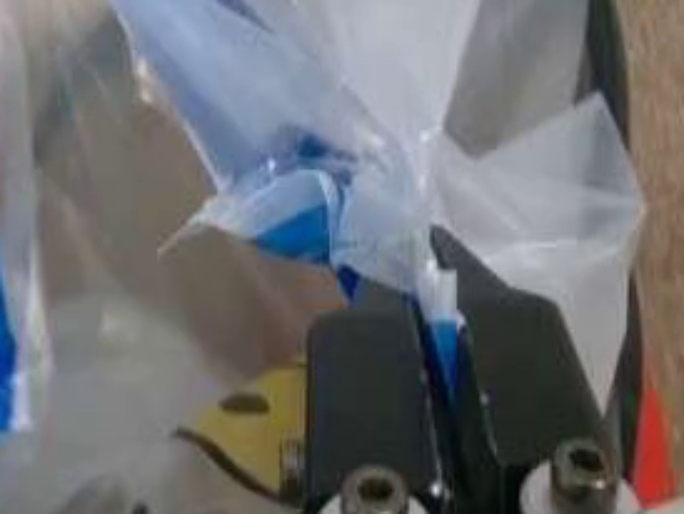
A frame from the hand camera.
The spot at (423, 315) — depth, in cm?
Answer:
The spot at (423, 315) sits about 11.9 cm away.
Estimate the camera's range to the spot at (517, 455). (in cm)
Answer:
Around 9.2 cm.
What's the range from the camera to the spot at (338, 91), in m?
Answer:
Around 0.134 m.
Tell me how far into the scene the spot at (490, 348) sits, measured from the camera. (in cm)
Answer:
Estimated at 10.7 cm.
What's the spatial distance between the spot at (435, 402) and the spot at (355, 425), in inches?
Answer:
Around 0.5 in, point to point.
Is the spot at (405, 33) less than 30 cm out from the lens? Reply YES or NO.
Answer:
YES.
